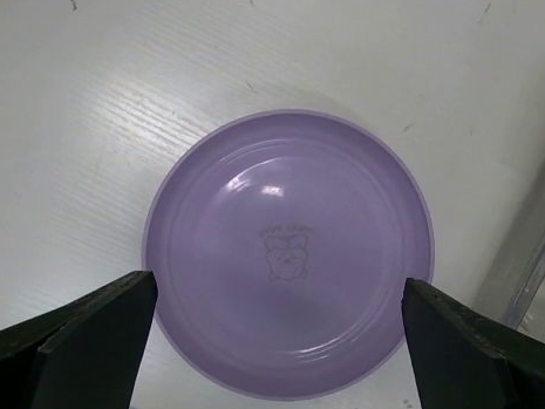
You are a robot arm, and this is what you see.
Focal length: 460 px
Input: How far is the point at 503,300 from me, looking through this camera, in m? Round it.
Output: 0.35 m.
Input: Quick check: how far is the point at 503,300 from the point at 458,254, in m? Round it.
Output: Approximately 0.05 m.
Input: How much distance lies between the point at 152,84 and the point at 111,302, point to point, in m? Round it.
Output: About 0.23 m, straight-line.
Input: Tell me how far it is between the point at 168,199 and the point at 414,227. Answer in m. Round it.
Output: I get 0.17 m.
